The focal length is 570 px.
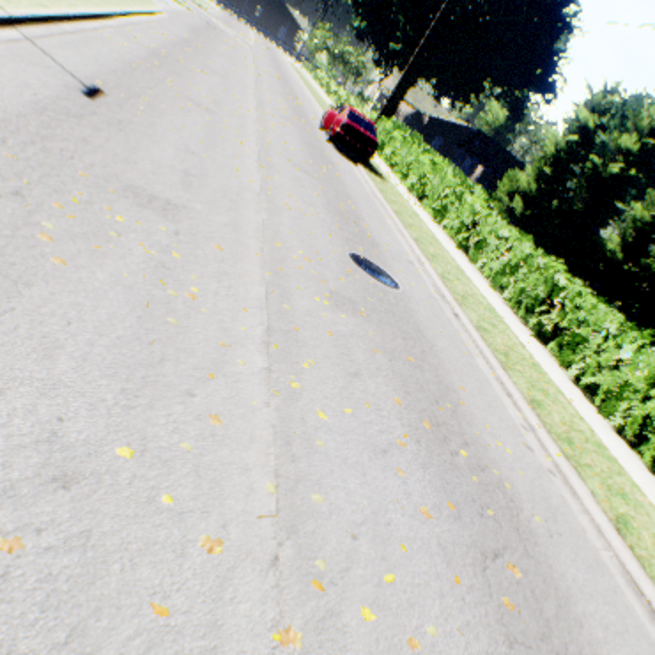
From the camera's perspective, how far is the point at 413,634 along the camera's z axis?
3.35m

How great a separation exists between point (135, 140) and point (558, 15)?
51710 mm

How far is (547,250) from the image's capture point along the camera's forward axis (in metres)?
43.3

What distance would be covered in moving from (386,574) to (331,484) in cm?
83

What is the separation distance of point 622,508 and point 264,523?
5.63 meters

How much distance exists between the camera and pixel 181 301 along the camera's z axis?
5.50m

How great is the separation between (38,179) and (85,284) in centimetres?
180

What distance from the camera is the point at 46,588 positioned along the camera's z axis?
102 inches

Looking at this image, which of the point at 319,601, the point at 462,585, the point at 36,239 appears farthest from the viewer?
the point at 36,239

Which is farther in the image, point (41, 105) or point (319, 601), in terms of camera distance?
point (41, 105)

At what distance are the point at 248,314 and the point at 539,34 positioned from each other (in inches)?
2165

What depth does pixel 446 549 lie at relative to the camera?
429 centimetres

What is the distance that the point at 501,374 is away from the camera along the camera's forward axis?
30.4 ft

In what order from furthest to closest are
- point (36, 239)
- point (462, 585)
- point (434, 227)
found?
point (434, 227)
point (36, 239)
point (462, 585)

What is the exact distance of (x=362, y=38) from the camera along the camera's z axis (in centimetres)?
5953

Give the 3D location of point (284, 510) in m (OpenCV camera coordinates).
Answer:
(-0.26, 1.22, 3.75)

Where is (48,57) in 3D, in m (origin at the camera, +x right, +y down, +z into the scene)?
(-4.27, -4.21, 10.23)

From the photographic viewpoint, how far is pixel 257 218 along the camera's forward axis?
9165 millimetres

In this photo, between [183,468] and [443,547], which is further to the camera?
[443,547]

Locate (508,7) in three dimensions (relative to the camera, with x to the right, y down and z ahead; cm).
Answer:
(1479, -2536, 4568)

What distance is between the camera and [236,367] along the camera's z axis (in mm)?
5012

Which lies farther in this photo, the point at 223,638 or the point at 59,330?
the point at 59,330

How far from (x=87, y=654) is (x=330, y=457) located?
2396 millimetres
